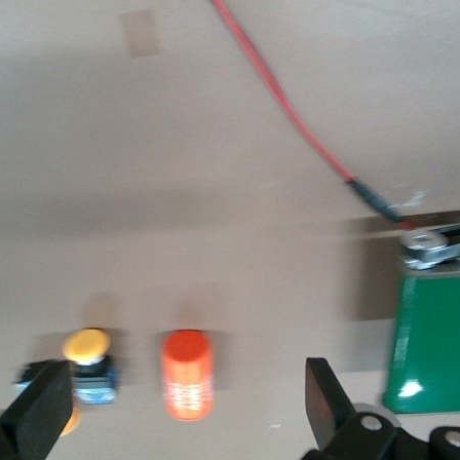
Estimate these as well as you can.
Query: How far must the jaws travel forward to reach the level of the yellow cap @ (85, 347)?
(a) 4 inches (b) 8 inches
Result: (b)
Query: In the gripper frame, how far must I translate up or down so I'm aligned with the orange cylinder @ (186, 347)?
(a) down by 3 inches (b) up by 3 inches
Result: (a)
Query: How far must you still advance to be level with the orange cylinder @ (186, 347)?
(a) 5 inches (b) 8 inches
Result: (b)
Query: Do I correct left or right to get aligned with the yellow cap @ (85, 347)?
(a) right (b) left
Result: (b)
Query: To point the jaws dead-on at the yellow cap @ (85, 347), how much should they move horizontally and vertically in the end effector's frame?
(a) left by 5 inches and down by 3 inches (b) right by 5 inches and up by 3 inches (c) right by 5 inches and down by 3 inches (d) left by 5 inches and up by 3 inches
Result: (a)
